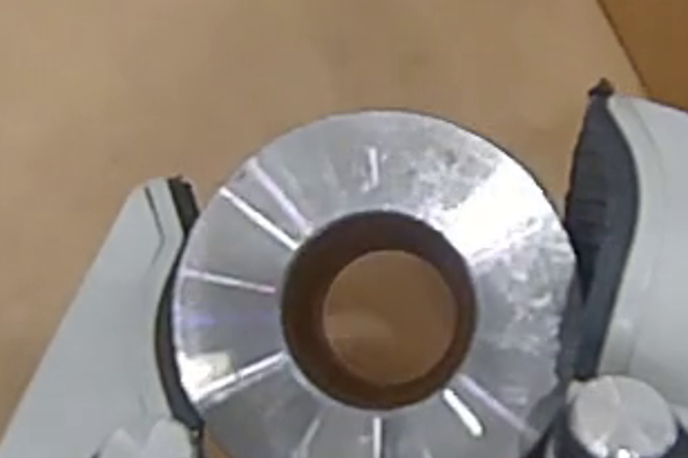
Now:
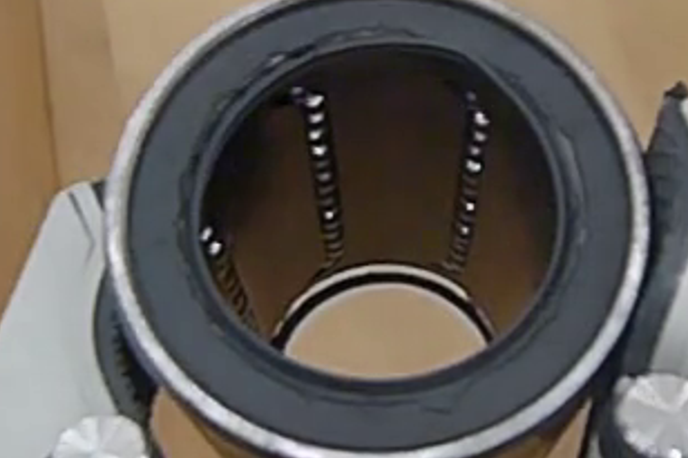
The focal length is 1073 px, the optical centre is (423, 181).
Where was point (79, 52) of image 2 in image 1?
out of view
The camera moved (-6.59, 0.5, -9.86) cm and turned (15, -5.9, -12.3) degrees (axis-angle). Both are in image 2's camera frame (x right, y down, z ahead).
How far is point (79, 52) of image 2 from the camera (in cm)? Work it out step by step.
Match in image 1: out of view, so can't triangulate
Depth by eye ≈ 29.7 cm
